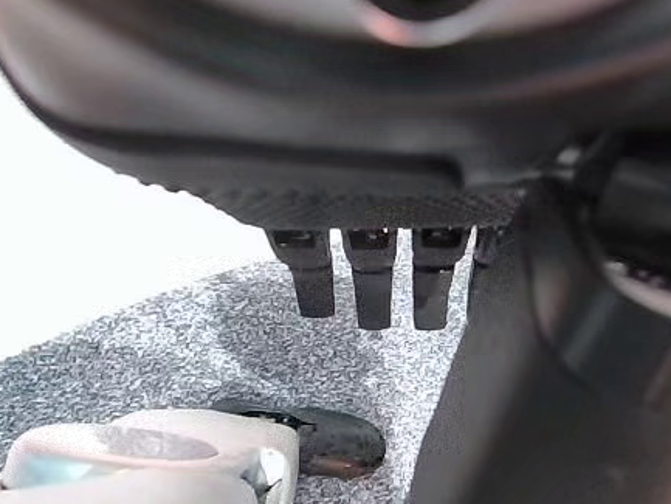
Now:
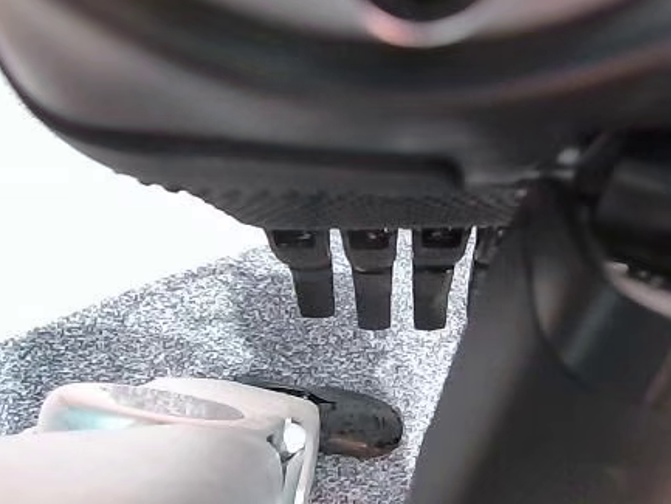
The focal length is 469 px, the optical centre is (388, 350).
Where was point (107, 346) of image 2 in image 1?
[82, 374]
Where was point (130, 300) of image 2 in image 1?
[104, 326]
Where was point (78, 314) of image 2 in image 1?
[50, 342]
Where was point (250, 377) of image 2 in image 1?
[229, 401]
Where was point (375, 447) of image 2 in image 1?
[359, 466]
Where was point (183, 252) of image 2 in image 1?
[158, 275]
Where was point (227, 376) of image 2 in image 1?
[205, 400]
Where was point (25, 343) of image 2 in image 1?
out of view
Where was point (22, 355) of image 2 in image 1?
out of view
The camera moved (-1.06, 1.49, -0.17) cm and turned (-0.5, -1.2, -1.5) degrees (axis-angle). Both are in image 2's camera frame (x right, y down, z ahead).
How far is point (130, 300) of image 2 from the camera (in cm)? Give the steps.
In image 1: (104, 326)
Lens distortion: small
With the camera's turn undone = (104, 326) rotated by (0.5, 1.2, 1.5) degrees = (118, 315)
Parallax in y = 315 − 300 = 15 px
Pixels from centre = 315 − 350 = -35 px
Depth = (focal length × move down − pixels from centre × move ahead) ÷ parallax = (469 × 1.49 − (-35) × (-0.17)) ÷ 15 = (698.81 − 5.95) ÷ 15 = 692.86 ÷ 15 = 46.2 cm
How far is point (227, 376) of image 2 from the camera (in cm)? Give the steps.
In image 1: (205, 400)
Lens distortion: small
With the camera's turn undone = (205, 400) rotated by (0.5, 1.2, 1.5) degrees = (215, 391)
Parallax in y = 391 − 376 = 15 px
Pixels from centre = 391 − 350 = 41 px
Depth = (focal length × move down − pixels from centre × move ahead) ÷ parallax = (469 × 1.49 − 41 × (-0.17)) ÷ 15 = (698.81 − (-6.97)) ÷ 15 = 705.78 ÷ 15 = 47.1 cm
